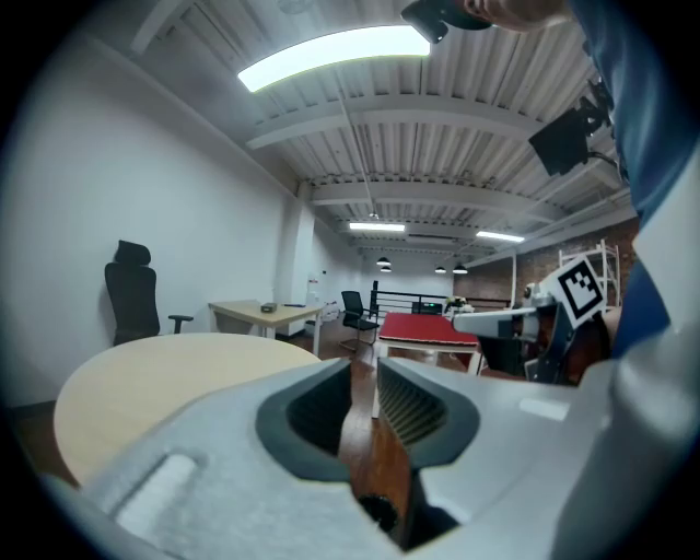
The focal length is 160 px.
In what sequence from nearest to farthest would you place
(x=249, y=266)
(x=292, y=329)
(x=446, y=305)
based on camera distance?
(x=249, y=266), (x=292, y=329), (x=446, y=305)

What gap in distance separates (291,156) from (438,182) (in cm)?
221.3

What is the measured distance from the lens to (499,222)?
291.5cm

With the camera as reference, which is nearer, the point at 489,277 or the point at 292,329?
the point at 292,329

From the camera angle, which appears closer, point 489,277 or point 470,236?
point 470,236

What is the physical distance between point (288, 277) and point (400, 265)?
132.85 inches

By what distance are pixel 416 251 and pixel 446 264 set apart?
1.004m

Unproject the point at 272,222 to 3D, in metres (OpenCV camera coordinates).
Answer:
(-1.184, -0.798, 2.167)

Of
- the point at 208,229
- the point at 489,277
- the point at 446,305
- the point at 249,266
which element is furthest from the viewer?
the point at 489,277

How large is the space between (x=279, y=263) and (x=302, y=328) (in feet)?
4.066

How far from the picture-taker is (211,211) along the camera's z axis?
126.0cm

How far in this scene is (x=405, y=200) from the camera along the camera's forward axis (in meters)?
2.343

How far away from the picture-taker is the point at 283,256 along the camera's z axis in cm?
246.8

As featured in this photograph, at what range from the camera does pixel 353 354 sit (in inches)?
86.41

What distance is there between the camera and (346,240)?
194.56 inches

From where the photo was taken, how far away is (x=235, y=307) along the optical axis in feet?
4.512

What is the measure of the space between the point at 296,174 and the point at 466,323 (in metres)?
3.006

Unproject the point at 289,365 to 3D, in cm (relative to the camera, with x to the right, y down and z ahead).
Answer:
(-26.0, 34.9, 58.1)

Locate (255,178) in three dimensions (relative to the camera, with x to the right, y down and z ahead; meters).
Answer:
(-1.256, -1.251, 1.709)

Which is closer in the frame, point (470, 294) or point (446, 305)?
point (446, 305)

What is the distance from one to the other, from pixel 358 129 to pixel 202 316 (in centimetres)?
257.0

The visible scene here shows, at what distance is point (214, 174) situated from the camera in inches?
46.69

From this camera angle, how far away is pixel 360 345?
2.594 meters
